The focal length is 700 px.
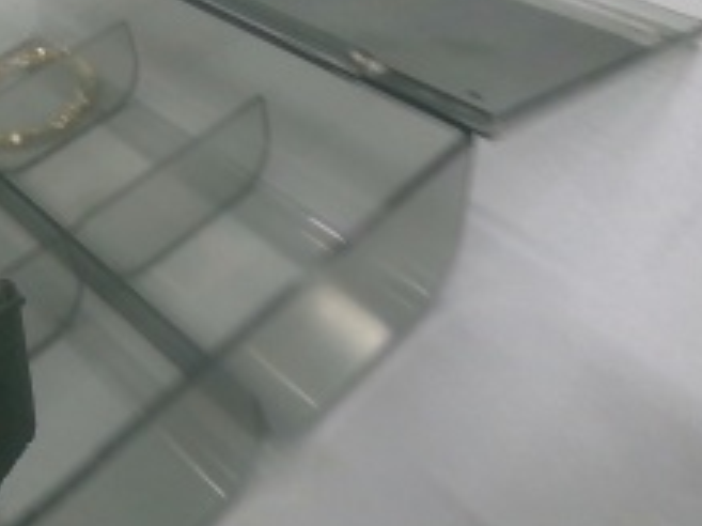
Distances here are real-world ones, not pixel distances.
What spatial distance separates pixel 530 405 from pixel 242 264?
0.074 m

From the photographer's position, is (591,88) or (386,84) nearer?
(386,84)

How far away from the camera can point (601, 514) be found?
12.9 centimetres

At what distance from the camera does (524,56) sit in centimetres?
22.0

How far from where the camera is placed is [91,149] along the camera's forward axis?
7.95 inches

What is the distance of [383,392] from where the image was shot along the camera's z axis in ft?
0.480

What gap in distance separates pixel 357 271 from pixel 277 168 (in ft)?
0.254

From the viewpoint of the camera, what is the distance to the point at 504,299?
0.528ft

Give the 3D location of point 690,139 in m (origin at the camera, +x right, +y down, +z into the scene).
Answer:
(0.091, -0.033, 0.193)

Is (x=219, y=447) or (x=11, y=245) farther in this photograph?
(x=11, y=245)

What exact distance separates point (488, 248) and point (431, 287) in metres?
0.019

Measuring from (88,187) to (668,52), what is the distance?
177 millimetres

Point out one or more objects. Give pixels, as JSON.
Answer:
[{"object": "gold beaded bracelet", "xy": [24, 94]}]

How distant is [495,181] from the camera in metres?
0.186

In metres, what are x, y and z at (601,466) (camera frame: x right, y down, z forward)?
(0.048, 0.039, 0.135)

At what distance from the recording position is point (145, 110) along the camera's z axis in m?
0.213

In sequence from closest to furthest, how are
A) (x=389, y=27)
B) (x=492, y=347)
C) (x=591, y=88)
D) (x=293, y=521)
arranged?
(x=293, y=521) → (x=492, y=347) → (x=591, y=88) → (x=389, y=27)

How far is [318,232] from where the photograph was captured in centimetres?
17.6
